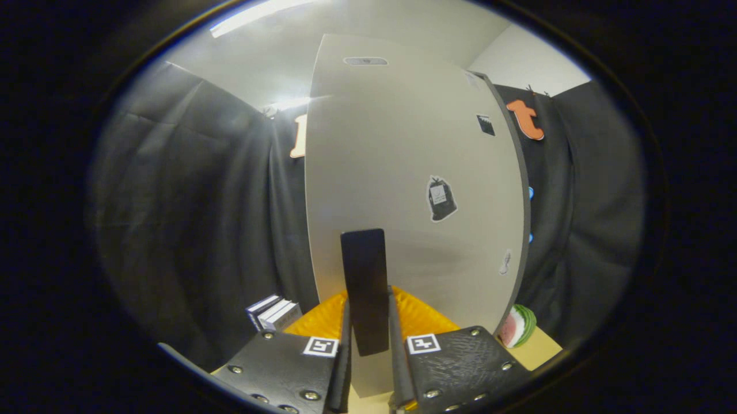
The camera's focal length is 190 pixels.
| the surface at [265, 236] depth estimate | 31.0 inches |
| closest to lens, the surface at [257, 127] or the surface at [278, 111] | The surface at [257, 127] |
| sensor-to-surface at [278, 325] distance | 15.5 inches |
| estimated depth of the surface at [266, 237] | 31.3 inches |
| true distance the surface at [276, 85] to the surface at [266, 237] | 47.3 inches |
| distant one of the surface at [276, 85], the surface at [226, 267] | The surface at [276, 85] |
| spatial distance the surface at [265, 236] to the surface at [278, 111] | 33.4 inches |
